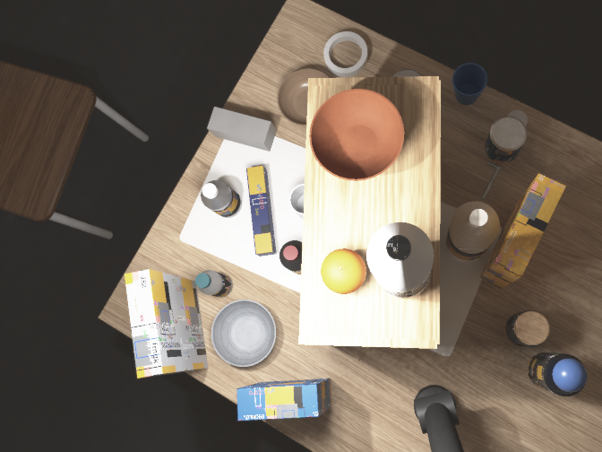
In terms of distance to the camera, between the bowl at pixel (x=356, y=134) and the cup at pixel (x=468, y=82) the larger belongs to the cup.
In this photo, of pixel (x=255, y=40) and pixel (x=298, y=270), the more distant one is pixel (x=255, y=40).
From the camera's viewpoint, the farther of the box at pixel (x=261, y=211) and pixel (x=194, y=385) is pixel (x=194, y=385).
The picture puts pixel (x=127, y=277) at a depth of 1.31 m.
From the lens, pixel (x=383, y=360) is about 1.49 m away.
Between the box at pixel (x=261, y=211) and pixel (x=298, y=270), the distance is 0.17 m.
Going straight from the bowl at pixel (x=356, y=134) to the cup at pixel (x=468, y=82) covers 0.48 m.
